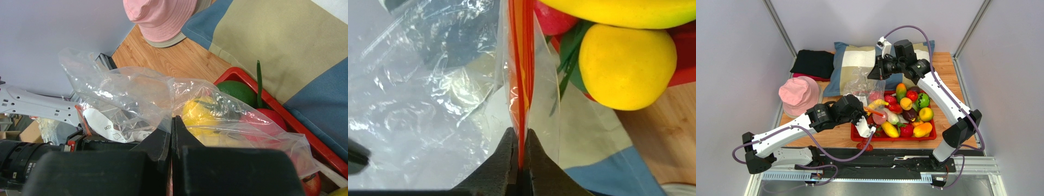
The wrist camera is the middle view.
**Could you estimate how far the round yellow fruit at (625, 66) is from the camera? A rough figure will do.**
0.22 m

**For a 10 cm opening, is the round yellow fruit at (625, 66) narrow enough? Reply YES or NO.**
YES

